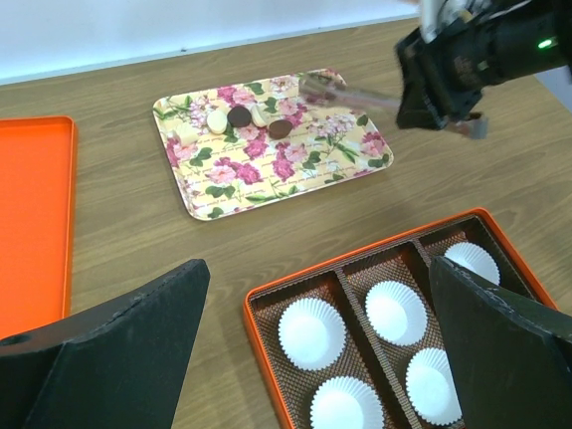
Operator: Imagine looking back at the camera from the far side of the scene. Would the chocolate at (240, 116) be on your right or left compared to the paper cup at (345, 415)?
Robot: Right.
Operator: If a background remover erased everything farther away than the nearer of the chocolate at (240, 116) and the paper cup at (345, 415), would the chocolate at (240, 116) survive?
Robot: No.
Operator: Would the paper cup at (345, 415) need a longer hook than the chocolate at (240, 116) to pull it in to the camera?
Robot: No.
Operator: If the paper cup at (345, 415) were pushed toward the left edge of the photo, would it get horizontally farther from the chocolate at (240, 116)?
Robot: No.
